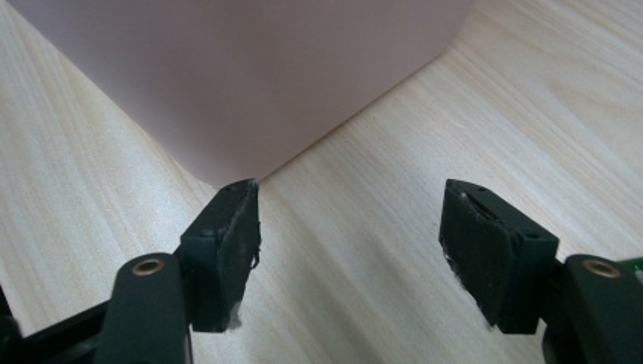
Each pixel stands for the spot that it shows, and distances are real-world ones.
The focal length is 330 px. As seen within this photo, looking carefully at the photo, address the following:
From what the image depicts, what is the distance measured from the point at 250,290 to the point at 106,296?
0.182 ft

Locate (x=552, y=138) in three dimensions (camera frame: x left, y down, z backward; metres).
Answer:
(-0.104, -0.019, -0.147)

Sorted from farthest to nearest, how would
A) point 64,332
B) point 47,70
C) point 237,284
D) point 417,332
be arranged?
1. point 47,70
2. point 417,332
3. point 237,284
4. point 64,332

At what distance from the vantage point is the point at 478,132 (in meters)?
0.148

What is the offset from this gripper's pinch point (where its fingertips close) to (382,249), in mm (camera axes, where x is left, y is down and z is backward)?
(-16, 20, -18)

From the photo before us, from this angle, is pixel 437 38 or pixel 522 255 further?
pixel 437 38

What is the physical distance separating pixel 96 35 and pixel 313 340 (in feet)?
0.360

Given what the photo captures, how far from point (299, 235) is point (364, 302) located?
36 millimetres

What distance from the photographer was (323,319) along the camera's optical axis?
0.398ft

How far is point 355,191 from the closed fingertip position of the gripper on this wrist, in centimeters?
2.7

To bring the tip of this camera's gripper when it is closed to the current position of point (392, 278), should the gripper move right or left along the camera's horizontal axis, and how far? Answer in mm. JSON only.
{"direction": "right", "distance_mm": 18}

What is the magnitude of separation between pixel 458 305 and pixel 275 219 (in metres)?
0.078

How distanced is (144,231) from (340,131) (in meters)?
0.093

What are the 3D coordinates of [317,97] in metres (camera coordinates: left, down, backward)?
(0.001, -0.030, -0.119)

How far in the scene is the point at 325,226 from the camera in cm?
13.4

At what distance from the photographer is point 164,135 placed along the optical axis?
0.096 meters

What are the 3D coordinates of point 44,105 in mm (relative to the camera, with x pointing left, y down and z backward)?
(134, -37, -158)

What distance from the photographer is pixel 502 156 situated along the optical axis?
0.144 metres

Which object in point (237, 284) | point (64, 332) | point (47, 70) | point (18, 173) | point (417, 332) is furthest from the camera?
point (47, 70)

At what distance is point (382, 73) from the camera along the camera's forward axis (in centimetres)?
13.7

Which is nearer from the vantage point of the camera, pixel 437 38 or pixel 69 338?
pixel 69 338

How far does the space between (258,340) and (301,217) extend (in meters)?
0.048

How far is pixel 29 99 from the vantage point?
0.160 meters

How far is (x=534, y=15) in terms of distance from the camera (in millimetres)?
173

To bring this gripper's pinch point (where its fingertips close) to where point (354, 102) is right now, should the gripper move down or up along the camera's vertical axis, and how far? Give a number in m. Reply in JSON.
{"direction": "up", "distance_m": 0.040}

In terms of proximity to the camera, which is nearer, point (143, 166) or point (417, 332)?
point (417, 332)

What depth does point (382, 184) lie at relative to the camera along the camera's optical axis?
5.51 inches
